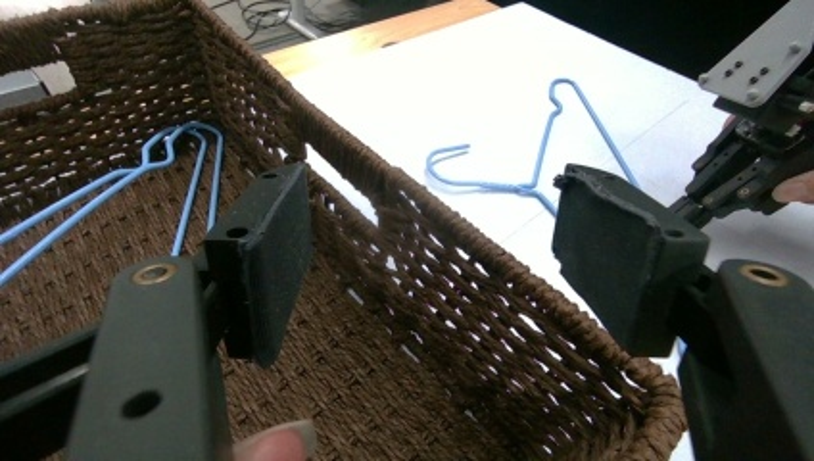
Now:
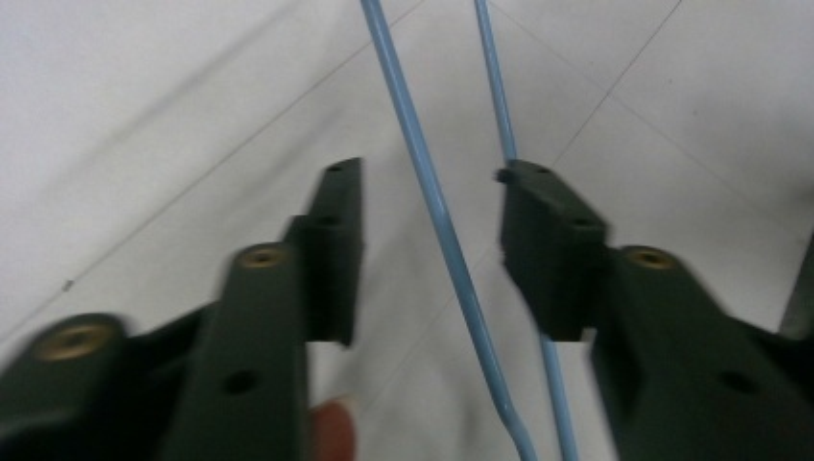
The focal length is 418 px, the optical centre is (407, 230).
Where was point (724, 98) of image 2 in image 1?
[771, 221]
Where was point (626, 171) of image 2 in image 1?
[717, 248]
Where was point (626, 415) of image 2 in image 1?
on the gripper
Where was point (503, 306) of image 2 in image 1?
hidden
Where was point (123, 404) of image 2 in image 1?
on the gripper
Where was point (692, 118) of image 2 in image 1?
[752, 228]
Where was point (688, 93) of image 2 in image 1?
[748, 217]
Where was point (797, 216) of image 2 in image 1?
out of view
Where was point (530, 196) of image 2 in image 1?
on the gripper
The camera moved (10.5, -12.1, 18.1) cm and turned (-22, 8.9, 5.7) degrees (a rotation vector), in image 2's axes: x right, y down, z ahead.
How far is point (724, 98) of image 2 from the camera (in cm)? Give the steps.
In image 1: (771, 221)
Lens distortion: small
Without the rotation = (771, 221) rotated by (22, -8.9, -5.7) degrees = (687, 28)
Shift in y = 28 - 98 = -70 px
Pixels from centre = 28 - 230 = -202 px
Depth = (focal length * move down - pixels from centre * move ahead) / shift = (418 * (-12.1) - (-202) * 18.1) / (-70) = (-5057.8 - (-3656.2)) / (-70) = -1401.6 / (-70) = 20.0 cm
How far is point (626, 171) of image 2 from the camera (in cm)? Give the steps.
In image 1: (717, 248)
Lens distortion: small
Without the rotation = (717, 248) rotated by (22, -8.9, -5.7) degrees = (635, 60)
Shift in y = 60 - 171 = -111 px
Pixels from centre = 60 - 230 = -170 px
Depth = (focal length * move down - pixels from centre * move ahead) / shift = (418 * (-12.1) - (-170) * 18.1) / (-111) = (-5057.8 - (-3077)) / (-111) = -1980.8 / (-111) = 17.8 cm
